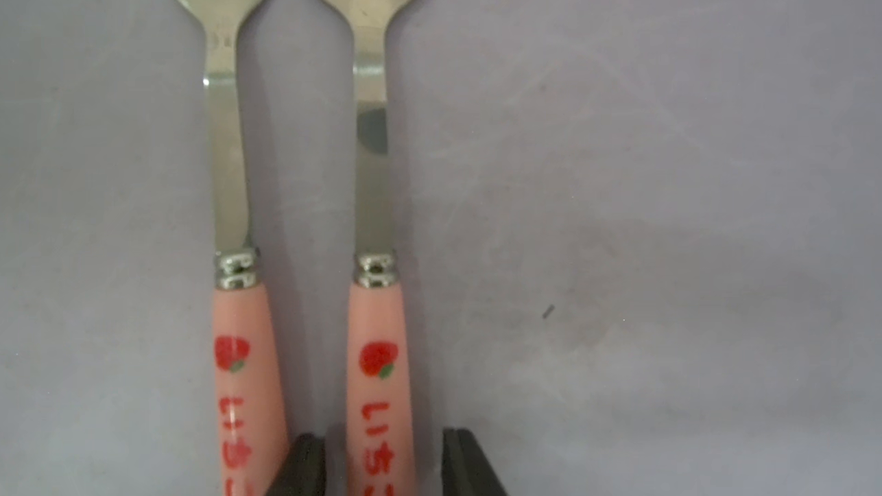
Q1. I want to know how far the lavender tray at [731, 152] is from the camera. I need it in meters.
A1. About 0.091 metres

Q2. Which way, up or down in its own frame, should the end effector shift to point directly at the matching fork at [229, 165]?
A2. Up

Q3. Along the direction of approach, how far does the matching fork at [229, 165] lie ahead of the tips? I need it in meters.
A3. About 0.021 metres

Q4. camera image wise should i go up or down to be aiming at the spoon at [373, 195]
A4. Up

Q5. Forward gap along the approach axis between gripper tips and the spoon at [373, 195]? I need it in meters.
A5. About 0.018 metres

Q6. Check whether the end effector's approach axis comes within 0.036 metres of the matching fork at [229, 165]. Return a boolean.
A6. False

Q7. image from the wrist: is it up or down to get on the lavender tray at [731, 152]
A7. Up

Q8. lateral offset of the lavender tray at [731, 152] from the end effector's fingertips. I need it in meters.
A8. Right by 0.068 metres

